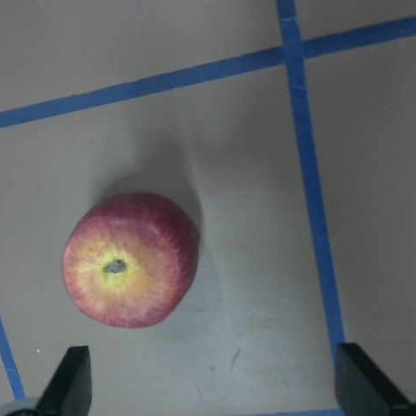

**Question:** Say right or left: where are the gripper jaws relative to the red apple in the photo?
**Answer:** right

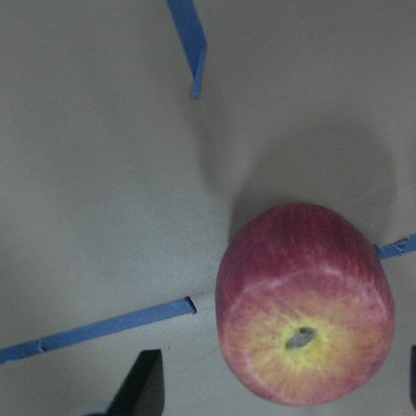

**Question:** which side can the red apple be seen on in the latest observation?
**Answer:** right

